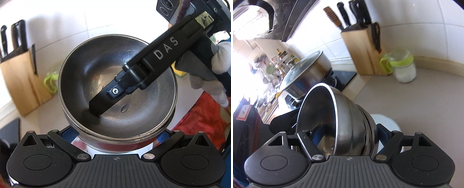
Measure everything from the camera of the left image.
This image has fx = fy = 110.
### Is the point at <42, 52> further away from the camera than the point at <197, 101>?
yes

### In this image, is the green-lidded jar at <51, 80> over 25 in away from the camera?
no

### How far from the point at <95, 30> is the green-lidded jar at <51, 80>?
11.0 in

